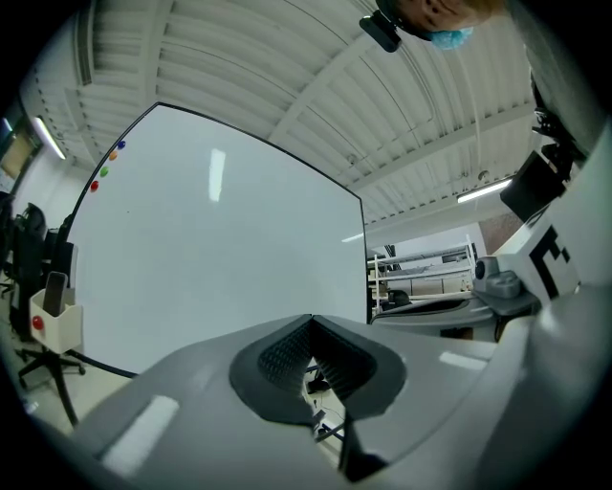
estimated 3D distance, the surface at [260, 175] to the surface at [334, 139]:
5.2 ft
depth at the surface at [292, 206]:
1.8 ft
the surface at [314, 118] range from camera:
4.4 ft
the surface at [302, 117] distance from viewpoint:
4.3 ft
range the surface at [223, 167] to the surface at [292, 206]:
0.9 ft
